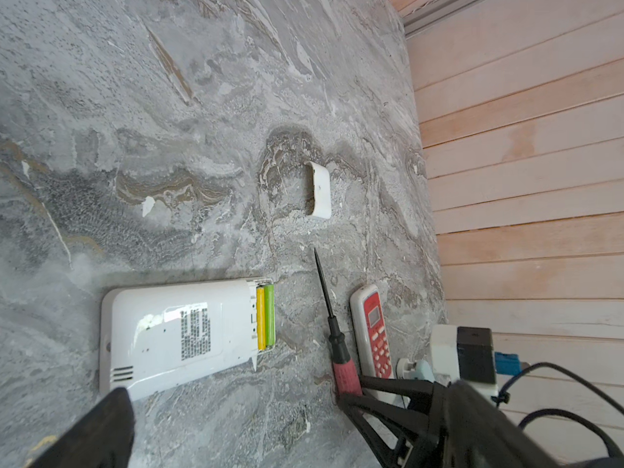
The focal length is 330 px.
Question: If the hand keeps moving straight where it points, how far until the fingertips are level with the red-handled screwdriver @ (345, 370) (millimetres)? Number only.
Answer: 163

Question: Does aligning the hand with the red-handled screwdriver @ (345, 370) involve moving right? Yes or no?
Answer: yes

